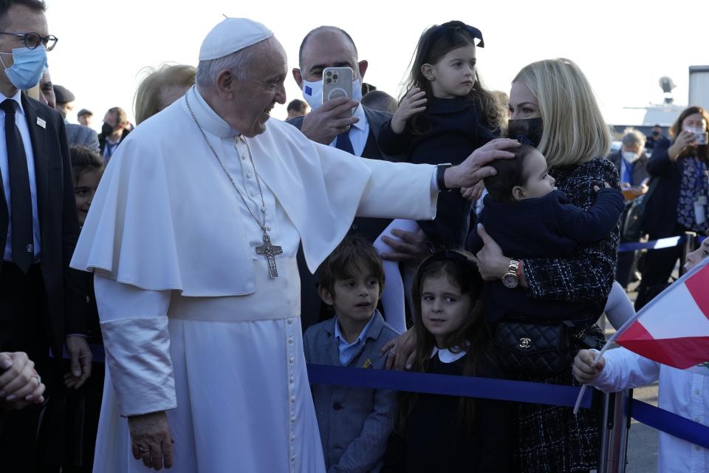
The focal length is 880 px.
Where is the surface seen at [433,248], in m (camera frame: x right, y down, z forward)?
(0.38, 0.06, 4.30)

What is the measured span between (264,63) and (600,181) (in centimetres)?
135

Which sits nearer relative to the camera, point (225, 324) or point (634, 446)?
point (225, 324)

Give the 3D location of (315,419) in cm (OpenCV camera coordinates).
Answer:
(-15, 70, 338)

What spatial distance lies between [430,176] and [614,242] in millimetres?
762

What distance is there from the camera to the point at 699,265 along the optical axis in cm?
275

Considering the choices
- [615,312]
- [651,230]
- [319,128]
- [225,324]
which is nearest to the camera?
[225,324]

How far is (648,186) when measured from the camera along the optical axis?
9539 millimetres

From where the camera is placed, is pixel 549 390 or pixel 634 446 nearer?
pixel 549 390

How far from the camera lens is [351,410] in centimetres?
381

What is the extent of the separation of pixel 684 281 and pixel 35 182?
2.52 metres

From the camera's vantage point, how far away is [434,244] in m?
4.29

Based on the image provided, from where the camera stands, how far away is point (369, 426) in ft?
12.2

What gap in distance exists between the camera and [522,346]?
318cm

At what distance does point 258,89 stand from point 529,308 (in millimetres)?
1259

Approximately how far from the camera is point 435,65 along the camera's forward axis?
169 inches

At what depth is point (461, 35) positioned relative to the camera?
14.0 ft

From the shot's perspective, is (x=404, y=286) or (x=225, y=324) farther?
(x=404, y=286)

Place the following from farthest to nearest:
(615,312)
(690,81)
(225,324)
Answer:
(690,81) > (615,312) > (225,324)

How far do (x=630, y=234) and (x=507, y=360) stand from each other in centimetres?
705

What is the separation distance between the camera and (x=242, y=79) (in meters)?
3.02

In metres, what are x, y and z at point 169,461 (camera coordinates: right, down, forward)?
(-0.61, 0.75, 2.92)

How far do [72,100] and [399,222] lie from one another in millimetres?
6279
